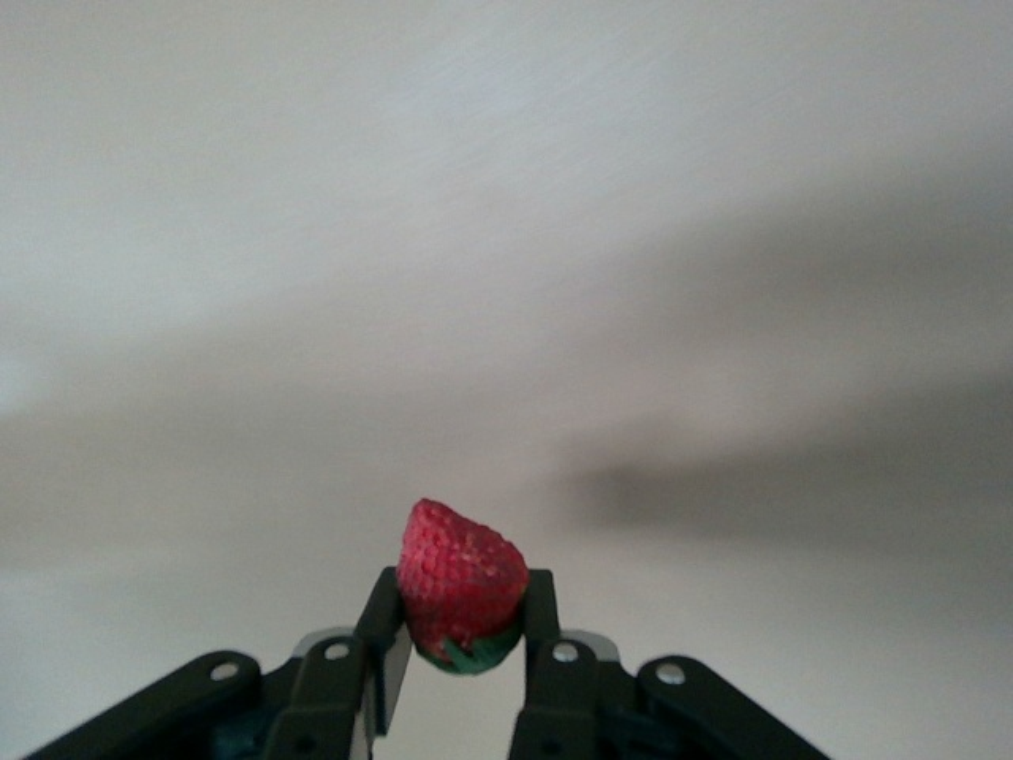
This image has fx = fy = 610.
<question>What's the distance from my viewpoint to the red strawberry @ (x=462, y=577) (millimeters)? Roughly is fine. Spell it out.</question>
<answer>One hundred twenty-nine millimetres</answer>
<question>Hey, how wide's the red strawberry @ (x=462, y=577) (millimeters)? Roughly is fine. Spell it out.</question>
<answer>Twenty-nine millimetres</answer>
